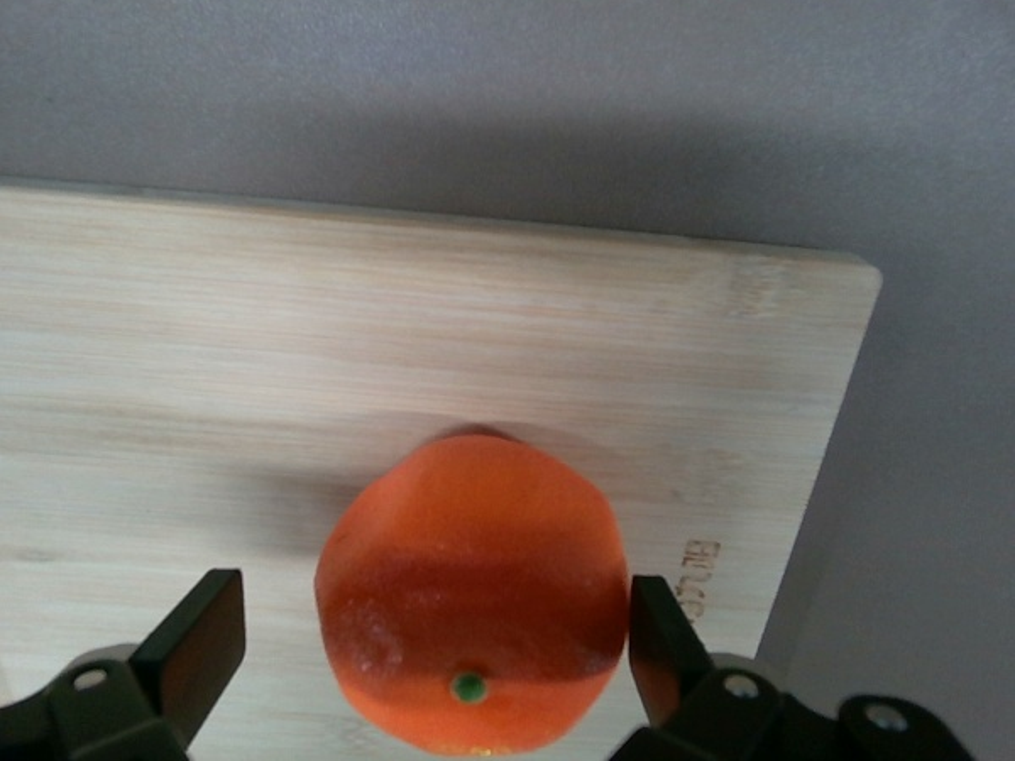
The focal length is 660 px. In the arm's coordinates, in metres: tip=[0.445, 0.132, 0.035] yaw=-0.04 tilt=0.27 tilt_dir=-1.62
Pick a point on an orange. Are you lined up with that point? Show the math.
Orange: pixel (471, 613)
Where the gripper would land: (437, 610)
Error right in the image ≈ 0.009 m
Error up in the image ≈ 0.021 m
Image right, in the arm's axes = (cos(yaw), sin(yaw)) = (cos(-0.04), sin(-0.04)) = (0.999, -0.040)
Image up, in the arm's axes = (-sin(yaw), cos(yaw)) = (0.040, 0.999)
Move = error right × image right + error up × image up = 0.009 × (0.999, -0.040) + 0.021 × (0.040, 0.999) = (0.010, 0.021) m
Target = tip + move = (0.445, 0.132) + (0.010, 0.021) = (0.455, 0.153) m
Length of the move = √(0.010² + 0.021²) = 0.023 m
Lined up (within 0.02 m)? 0.023 ≥ 0.02, so no
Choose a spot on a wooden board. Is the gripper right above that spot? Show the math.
Wooden board: pixel (271, 372)
Where the gripper would land: (437, 610)
Error right in the image ≈ -0.043 m
Error up in the image ≈ 0.054 m
Image right, in the arm's axes = (cos(yaw), sin(yaw)) = (cos(-0.04), sin(-0.04)) = (0.999, -0.040)
Image up, in the arm's axes = (-sin(yaw), cos(yaw)) = (0.040, 0.999)
Move = error right × image right + error up × image up = -0.043 × (0.999, -0.040) + 0.054 × (0.040, 0.999) = (-0.041, 0.056) m
Target = tip + move = (0.445, 0.132) + (-0.041, 0.056) = (0.404, 0.188) m
Length of the move = √((-0.041)² + 0.056²) = 0.069 m
Lined up (within 0.02 m)? 0.069 ≥ 0.02, so no
